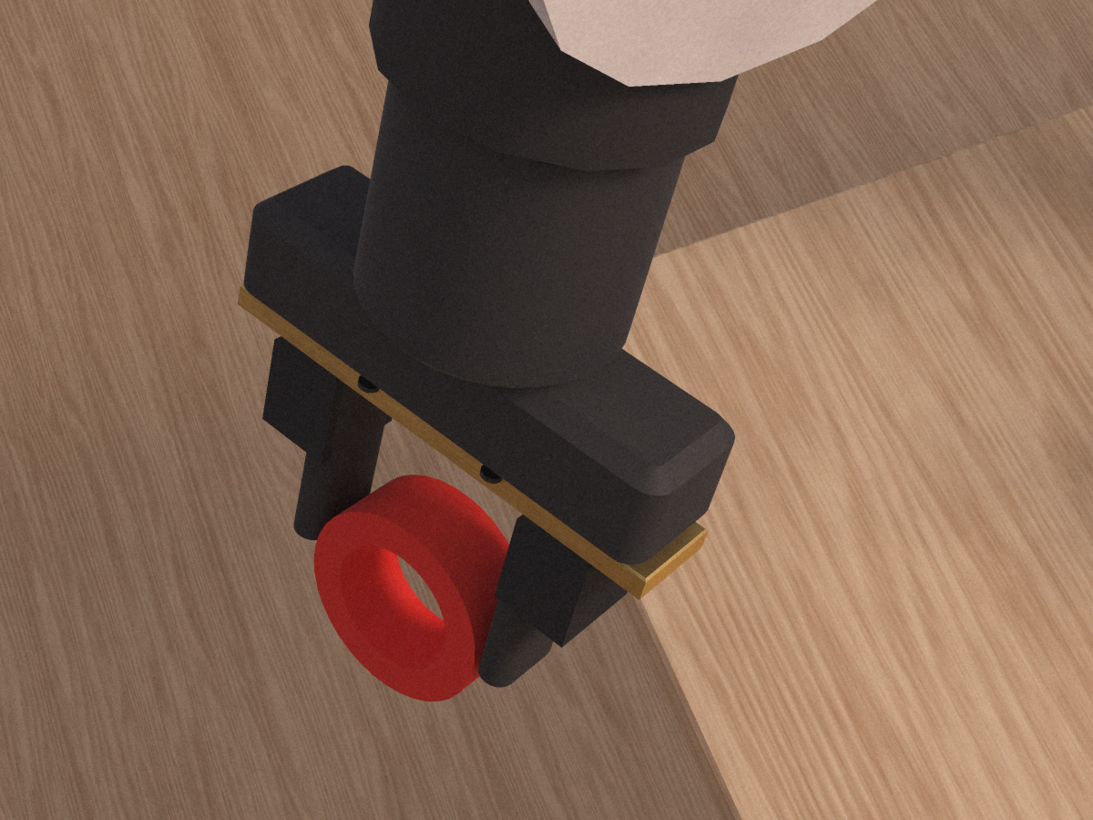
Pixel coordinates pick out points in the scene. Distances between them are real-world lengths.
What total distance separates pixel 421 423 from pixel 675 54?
115 mm

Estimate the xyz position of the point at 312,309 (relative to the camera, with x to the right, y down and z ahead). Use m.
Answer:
(-0.048, -0.021, 0.362)

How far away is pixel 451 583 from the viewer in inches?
15.01

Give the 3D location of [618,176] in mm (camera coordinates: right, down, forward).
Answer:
(12, -40, 302)

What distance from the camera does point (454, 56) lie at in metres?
0.285

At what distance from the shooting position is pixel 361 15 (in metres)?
1.882

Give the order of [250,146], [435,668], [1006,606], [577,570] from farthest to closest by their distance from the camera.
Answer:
[250,146] → [1006,606] → [435,668] → [577,570]

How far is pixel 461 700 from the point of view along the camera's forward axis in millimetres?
1518

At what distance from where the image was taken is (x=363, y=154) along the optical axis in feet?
5.887

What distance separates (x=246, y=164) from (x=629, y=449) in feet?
4.984

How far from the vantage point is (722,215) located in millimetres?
1753

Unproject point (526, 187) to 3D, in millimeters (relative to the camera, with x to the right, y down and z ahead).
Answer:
(-3, -38, 300)

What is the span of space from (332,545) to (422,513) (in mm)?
27

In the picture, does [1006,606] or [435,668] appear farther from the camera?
[1006,606]

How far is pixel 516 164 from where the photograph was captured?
297 millimetres

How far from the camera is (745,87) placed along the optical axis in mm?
1829

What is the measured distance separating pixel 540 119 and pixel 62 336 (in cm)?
148.5

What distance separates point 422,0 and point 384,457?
135.5 centimetres

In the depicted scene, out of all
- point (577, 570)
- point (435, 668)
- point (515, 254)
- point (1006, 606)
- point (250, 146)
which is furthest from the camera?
point (250, 146)

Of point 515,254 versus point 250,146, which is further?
point 250,146

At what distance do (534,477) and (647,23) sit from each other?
4.20 inches

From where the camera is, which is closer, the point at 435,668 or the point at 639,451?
the point at 639,451

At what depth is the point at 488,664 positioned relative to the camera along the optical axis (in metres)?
0.383
